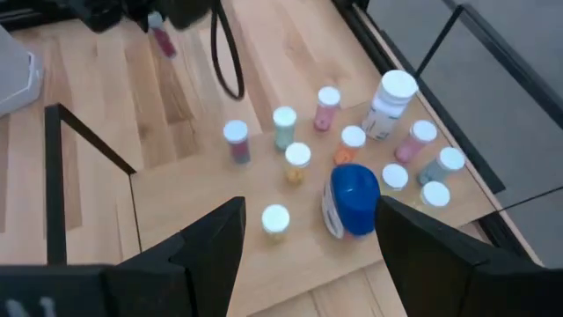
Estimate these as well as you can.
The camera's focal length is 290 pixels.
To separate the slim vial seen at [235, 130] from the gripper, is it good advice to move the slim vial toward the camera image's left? yes
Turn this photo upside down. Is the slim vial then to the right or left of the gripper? right
